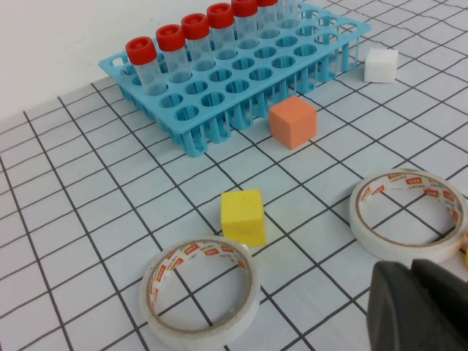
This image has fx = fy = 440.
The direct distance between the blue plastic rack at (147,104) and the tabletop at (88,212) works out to 128 mm.
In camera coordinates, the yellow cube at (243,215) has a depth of 358 mm.
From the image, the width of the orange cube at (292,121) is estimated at 54 mm.
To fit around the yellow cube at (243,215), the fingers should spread 36 mm.
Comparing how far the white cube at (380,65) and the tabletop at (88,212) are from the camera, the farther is the white cube.
